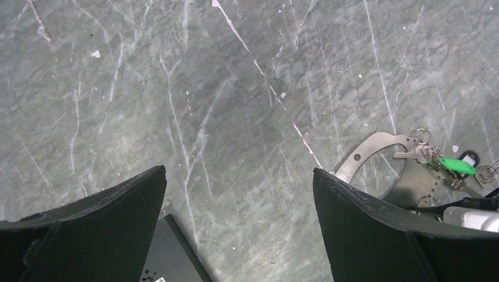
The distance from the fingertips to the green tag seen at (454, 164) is 32.6cm.
